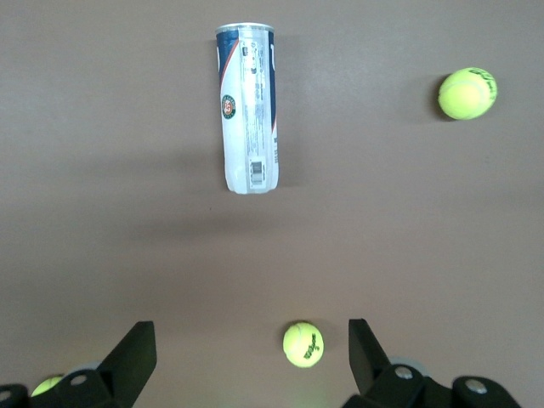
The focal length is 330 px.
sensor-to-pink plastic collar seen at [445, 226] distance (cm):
not in view
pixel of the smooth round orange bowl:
not visible
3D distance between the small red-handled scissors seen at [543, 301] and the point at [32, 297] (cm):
not in this picture
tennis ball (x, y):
[303, 345]
